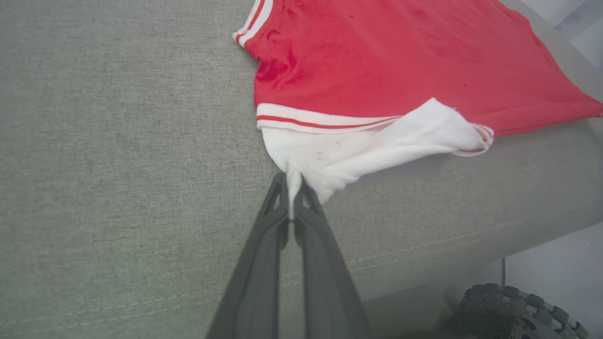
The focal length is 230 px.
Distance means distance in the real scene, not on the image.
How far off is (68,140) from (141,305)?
0.110 meters

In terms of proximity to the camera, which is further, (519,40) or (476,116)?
(519,40)

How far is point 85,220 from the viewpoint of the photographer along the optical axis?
0.413ft

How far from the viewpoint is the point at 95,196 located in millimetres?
131

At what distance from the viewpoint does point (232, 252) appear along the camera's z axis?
13.7cm

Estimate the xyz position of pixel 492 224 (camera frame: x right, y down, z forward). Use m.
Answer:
(0.167, 0.054, 0.194)

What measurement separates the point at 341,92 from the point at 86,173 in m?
0.185

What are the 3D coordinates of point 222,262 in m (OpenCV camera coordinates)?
(-0.046, 0.059, 0.134)

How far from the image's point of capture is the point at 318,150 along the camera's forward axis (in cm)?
16.2

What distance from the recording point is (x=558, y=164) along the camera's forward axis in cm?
23.7

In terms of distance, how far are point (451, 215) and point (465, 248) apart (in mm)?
30

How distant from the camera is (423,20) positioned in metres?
0.262

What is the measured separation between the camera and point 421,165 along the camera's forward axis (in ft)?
0.621

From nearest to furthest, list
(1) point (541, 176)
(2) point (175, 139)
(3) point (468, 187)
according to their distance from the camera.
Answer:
(2) point (175, 139) < (3) point (468, 187) < (1) point (541, 176)

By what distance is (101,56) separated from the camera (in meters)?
0.162

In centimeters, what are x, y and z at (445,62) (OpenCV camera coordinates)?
(15.4, -10.5, 24.1)

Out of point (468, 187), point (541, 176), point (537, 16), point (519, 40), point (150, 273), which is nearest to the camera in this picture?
point (150, 273)

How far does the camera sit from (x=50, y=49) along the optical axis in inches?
6.19

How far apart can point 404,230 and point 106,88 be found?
234mm

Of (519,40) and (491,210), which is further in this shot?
(519,40)

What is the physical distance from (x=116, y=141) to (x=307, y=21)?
0.612ft

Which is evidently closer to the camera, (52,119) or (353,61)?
(52,119)

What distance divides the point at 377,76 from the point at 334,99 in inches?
2.14
